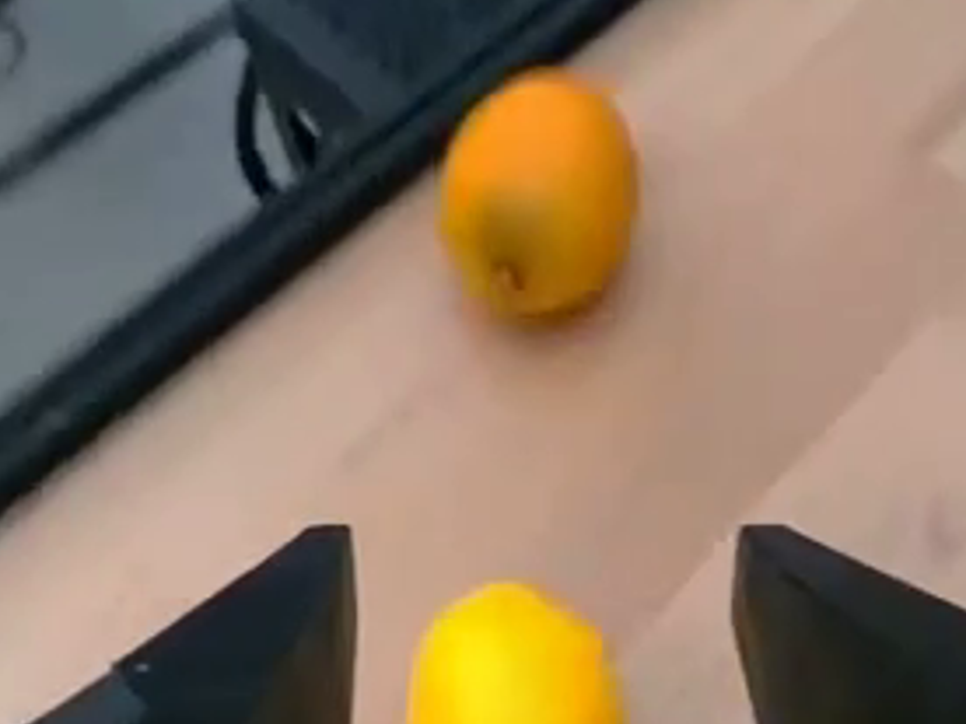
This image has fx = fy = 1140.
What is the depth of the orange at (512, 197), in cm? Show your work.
Physical size: about 5.6 cm
Edge pixels: (439, 197), (635, 197)
Size in pixels = 635 - 439 = 196 px
Distance = focal length * physical size / size in pixels = 1140 * 5.6 / 196 = 32.6 cm
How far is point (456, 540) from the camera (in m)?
0.31
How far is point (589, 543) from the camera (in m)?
0.30
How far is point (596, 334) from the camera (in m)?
0.34
